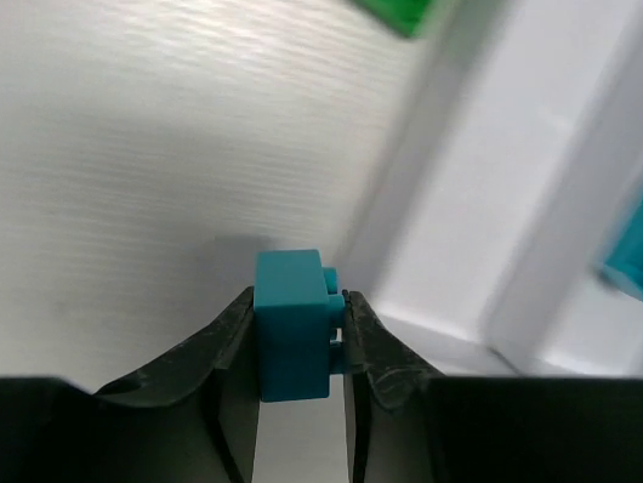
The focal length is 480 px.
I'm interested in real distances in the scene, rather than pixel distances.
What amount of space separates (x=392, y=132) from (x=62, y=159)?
0.122 meters

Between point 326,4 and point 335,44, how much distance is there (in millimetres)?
14

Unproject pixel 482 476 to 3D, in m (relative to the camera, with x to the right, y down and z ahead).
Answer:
(0.010, 0.015, 0.030)

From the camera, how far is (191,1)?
16.2cm

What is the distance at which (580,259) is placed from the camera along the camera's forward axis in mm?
230

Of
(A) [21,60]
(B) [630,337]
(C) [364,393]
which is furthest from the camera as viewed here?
(B) [630,337]

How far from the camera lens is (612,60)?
202mm

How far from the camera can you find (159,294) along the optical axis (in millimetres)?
188

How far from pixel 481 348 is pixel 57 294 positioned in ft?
0.606

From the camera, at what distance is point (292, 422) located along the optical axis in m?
0.221

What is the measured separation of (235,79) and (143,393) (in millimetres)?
132

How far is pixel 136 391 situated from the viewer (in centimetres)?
6.9

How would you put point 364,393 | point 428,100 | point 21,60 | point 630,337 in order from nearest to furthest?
point 364,393 < point 21,60 < point 428,100 < point 630,337

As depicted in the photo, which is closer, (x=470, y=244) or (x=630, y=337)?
(x=470, y=244)

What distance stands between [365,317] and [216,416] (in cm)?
4.9

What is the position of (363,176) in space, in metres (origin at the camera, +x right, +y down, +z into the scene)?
(0.017, -0.026, 0.193)

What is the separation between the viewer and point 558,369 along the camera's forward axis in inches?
9.59

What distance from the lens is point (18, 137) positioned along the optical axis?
161mm

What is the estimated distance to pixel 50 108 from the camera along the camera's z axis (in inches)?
6.34

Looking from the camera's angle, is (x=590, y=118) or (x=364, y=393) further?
(x=590, y=118)

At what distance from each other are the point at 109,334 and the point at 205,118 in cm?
9.3

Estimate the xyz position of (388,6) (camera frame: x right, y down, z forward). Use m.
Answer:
(0.025, -0.085, 0.173)

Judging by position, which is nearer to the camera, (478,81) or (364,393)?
(364,393)
